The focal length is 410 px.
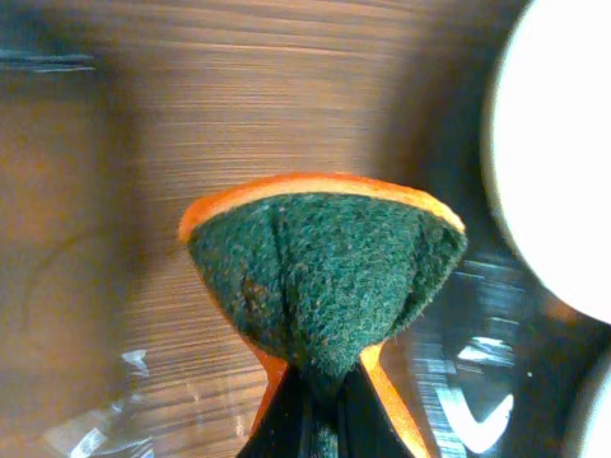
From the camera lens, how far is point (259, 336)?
0.251 feet

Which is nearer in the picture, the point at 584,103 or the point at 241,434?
the point at 241,434

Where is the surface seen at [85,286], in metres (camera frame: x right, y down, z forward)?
(-0.086, 0.023, 0.167)

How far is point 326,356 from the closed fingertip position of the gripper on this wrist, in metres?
0.023

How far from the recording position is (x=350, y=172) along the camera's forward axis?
0.189 m

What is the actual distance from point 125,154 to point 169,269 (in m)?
0.049

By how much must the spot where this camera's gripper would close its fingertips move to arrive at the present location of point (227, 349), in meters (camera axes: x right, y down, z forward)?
(-0.038, 0.018, 0.086)

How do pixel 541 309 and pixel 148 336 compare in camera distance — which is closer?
pixel 148 336

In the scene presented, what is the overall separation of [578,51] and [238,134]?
176 mm

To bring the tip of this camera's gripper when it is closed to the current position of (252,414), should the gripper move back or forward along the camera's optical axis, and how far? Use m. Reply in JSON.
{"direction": "forward", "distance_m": 0.089}

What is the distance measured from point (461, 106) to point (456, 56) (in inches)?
0.95

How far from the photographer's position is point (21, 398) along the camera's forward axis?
0.163 metres

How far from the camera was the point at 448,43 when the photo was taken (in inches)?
7.70

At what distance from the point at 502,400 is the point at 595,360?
0.207 ft

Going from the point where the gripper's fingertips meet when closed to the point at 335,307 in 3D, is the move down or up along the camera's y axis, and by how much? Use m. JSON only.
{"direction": "up", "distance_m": 0.020}

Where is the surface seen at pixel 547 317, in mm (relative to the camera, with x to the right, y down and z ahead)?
(130, 47, 213)

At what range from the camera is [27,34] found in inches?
6.28

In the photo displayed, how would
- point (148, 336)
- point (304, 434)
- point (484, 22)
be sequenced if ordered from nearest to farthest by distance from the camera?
1. point (304, 434)
2. point (148, 336)
3. point (484, 22)

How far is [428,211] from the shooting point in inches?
3.03

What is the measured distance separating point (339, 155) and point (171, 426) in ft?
0.452

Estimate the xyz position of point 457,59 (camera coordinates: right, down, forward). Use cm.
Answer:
(7.4, -8.3, 19.7)

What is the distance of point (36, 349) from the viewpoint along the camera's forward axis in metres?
0.164

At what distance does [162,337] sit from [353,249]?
0.128 meters

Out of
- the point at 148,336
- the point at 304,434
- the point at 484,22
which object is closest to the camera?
the point at 304,434

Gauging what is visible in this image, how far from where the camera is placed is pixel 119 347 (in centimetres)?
17.1

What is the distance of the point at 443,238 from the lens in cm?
7.8

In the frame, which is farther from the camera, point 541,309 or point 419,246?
point 541,309
